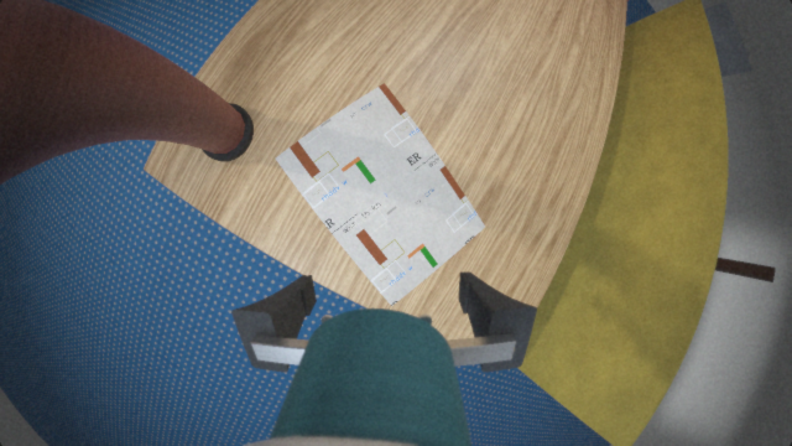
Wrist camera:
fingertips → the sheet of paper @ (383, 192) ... 29 cm.
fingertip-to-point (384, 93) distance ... 36 cm.
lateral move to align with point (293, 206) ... Left: 15 cm.
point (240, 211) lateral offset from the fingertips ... Left: 23 cm.
